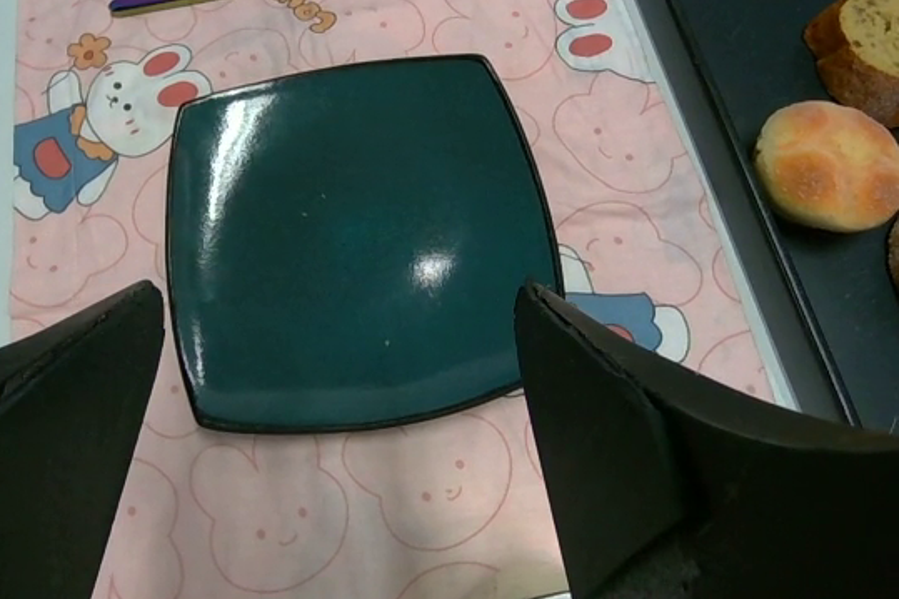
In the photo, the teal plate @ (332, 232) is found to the left of the gripper.
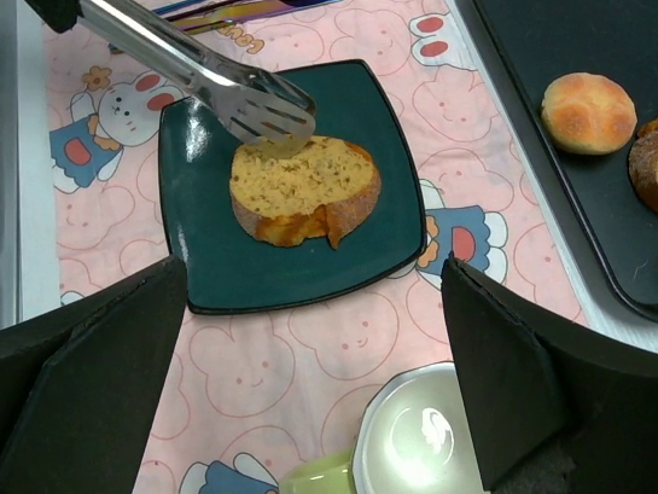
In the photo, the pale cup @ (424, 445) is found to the right of the gripper.
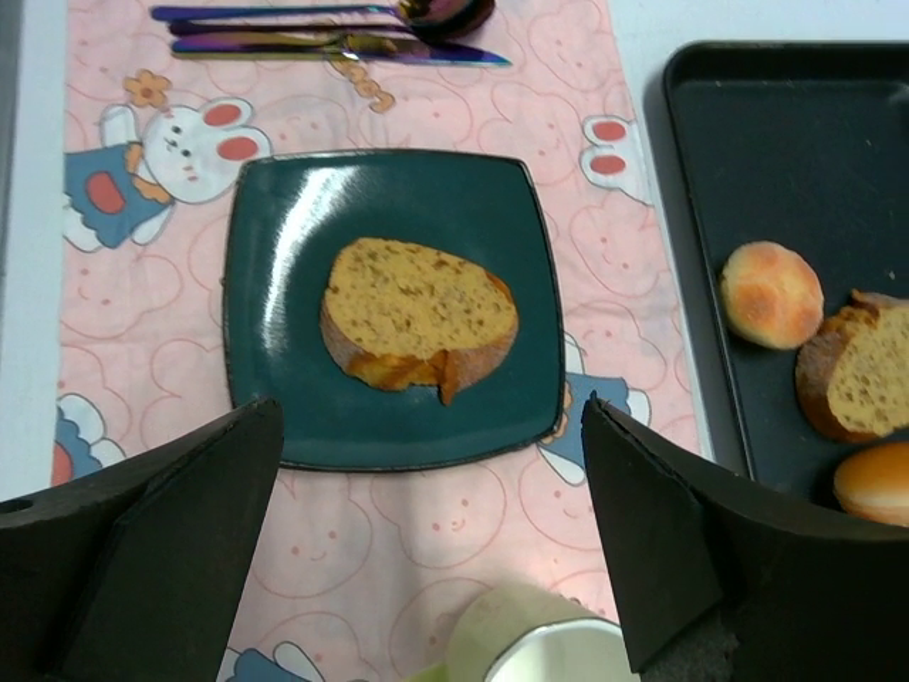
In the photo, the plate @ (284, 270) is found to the left of the gripper.
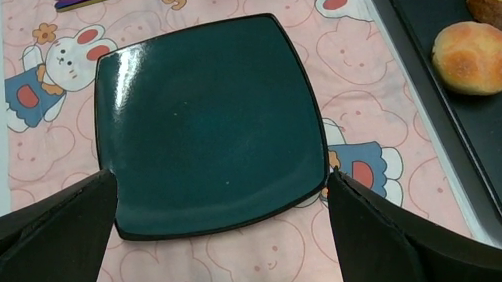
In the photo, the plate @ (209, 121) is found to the left of the gripper.
